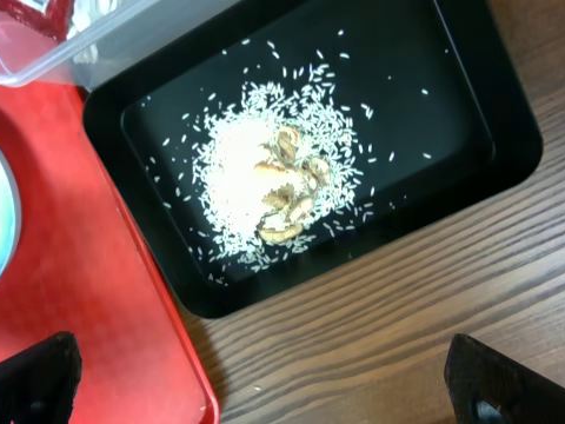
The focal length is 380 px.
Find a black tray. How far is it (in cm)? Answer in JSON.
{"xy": [454, 117], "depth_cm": 27.6}
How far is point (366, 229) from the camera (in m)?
0.295
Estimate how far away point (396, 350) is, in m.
0.317
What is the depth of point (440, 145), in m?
0.281
